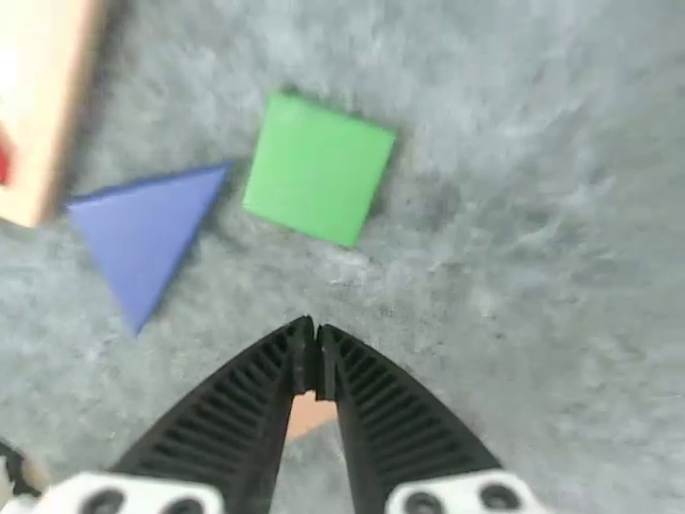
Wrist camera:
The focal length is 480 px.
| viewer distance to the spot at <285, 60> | 0.136 m |
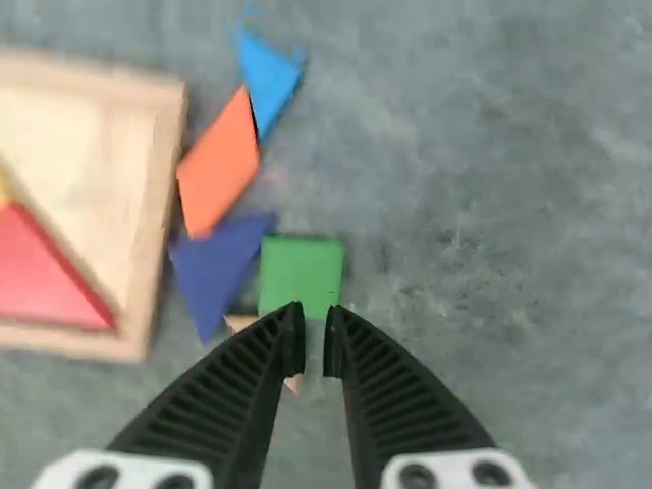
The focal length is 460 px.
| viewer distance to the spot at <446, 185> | 0.220 m |
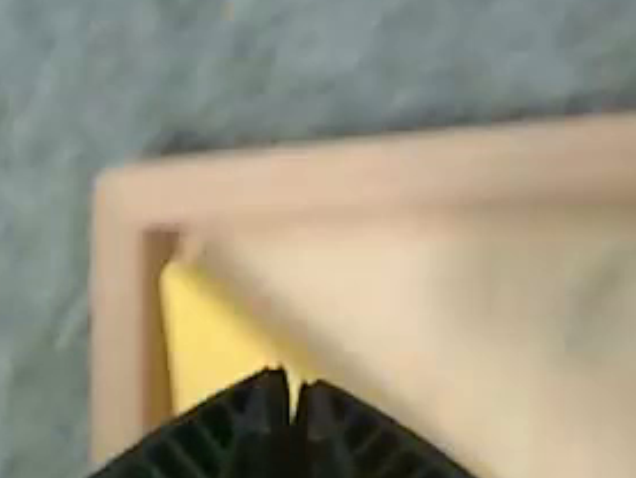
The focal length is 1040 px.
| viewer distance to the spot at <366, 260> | 0.152 m |
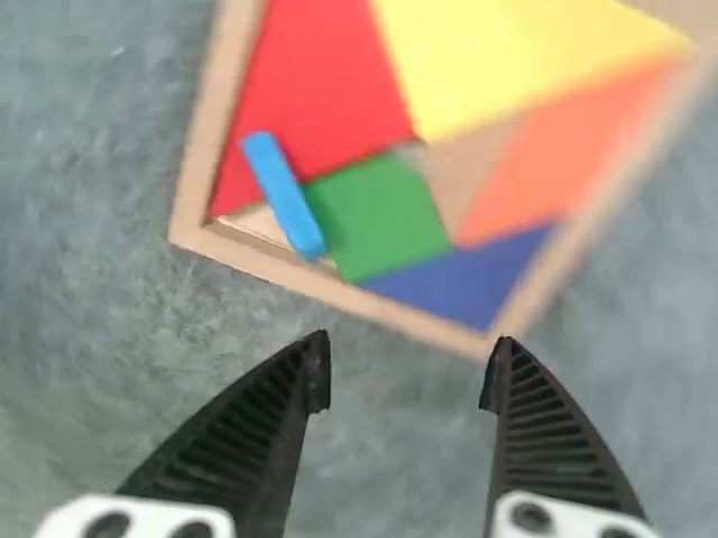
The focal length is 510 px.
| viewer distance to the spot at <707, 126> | 0.163 m |
